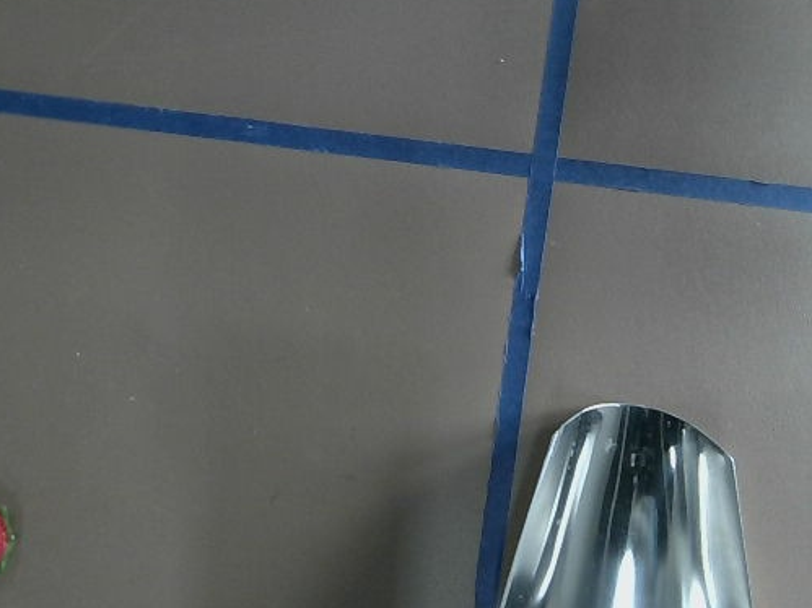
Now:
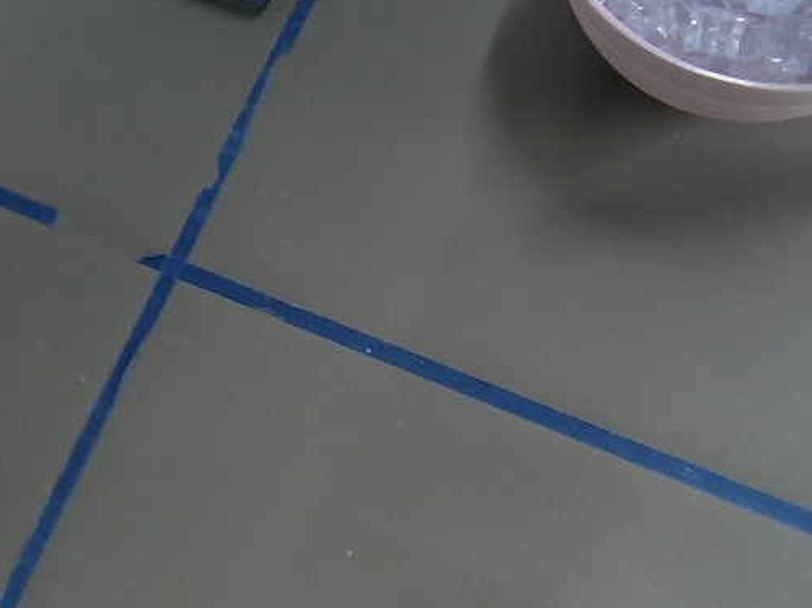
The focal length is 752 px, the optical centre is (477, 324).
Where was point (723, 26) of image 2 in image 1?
out of view
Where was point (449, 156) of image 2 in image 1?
out of view
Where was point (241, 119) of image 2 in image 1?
out of view
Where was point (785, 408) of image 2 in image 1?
[342, 30]
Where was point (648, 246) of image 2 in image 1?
out of view
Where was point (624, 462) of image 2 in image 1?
[181, 137]
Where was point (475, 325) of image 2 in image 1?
out of view
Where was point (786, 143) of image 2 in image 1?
out of view
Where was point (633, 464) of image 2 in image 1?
[192, 136]
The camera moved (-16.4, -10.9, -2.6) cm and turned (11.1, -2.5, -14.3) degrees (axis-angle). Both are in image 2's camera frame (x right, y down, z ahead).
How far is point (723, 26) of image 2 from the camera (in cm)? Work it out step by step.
Same point in image 1: out of view, so can't triangulate
Estimated depth ≈ 33.7 cm
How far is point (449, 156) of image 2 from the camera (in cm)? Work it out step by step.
Same point in image 1: out of view, so can't triangulate
Estimated depth ≈ 39.4 cm
